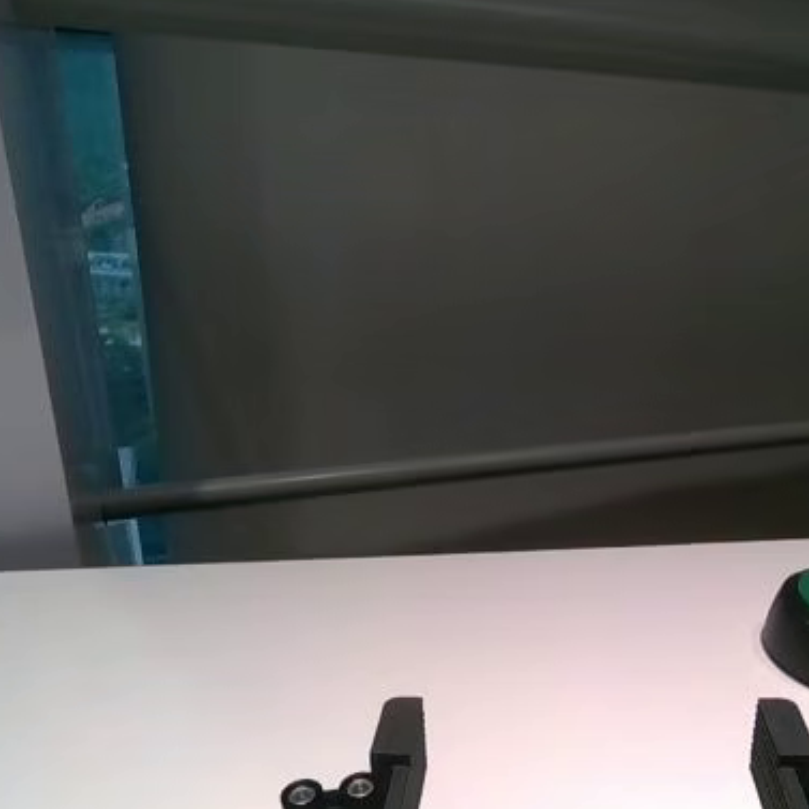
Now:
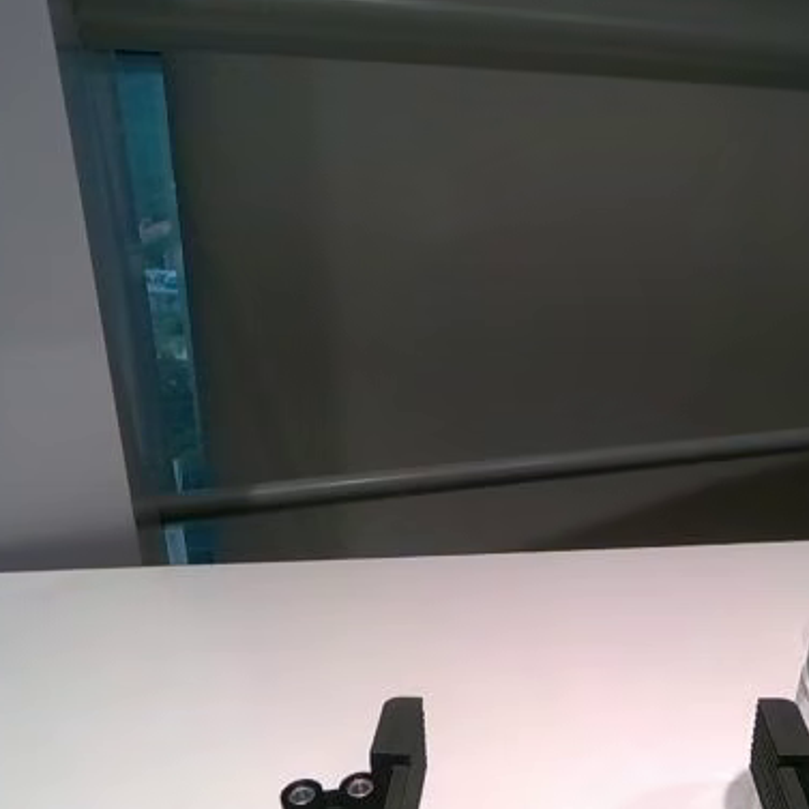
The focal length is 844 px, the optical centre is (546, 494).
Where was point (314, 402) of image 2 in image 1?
[269, 394]
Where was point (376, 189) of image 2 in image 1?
[334, 177]
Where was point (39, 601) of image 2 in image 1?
out of view
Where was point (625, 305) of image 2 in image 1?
[588, 300]
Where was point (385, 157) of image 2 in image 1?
[343, 144]
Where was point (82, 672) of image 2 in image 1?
[2, 679]
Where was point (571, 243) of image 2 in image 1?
[534, 236]
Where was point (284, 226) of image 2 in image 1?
[238, 213]
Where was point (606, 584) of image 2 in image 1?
[554, 588]
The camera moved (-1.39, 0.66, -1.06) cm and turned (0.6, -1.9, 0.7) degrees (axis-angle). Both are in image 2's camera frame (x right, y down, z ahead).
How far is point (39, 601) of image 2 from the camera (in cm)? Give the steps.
Same point in image 1: out of view, so can't triangulate
Depth by eye ~ 45.6 cm
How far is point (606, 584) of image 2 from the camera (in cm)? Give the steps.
Same point in image 1: (554, 588)
Lens distortion: small
Without the rotation = (554, 588) rotated by (-0.6, 1.9, -0.7) degrees = (583, 597)
Shift in x = 583 - 606 = -23 px
Pixels from centre = 583 - 546 = 37 px
Depth = (focal length * move right - pixels from centre * move ahead) / shift = (844 * (-1.39) - 37 * (-1.06)) / (-23) = (-1173.16 - (-39.22)) / (-23) = -1133.94 / (-23) = 49.3 cm
